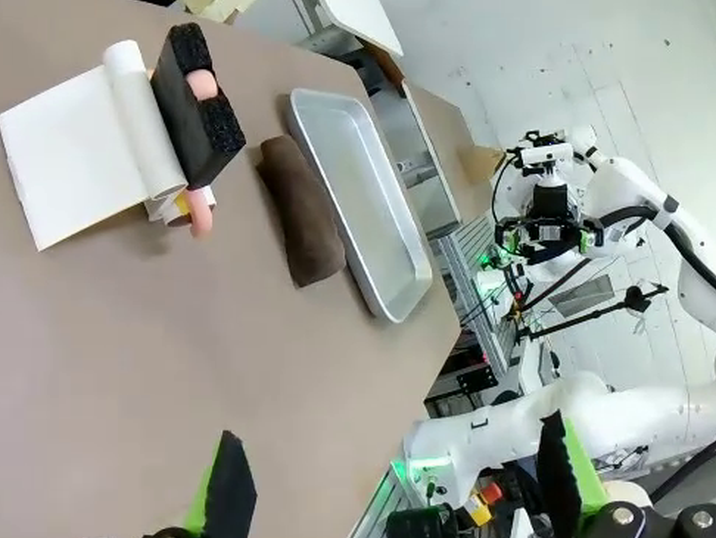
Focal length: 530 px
(1) Is the spot at column 386, row 447 more in the foreground than the spot at column 504, row 25? Format: JSON
Solution: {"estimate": true}
(2) Which is the more faraway one, the spot at column 447, row 117 or the spot at column 566, row 506? Format: JSON
Solution: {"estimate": "spot at column 447, row 117"}
(3) how far apart the spot at column 447, row 117 and the spot at column 386, row 447
(in centimetres) No need to be exact. Format: JSON
Solution: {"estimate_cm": 212}
(4) From the viewpoint of this shot, is the spot at column 173, row 344 under 90 cm away? Format: JSON
Solution: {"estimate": true}
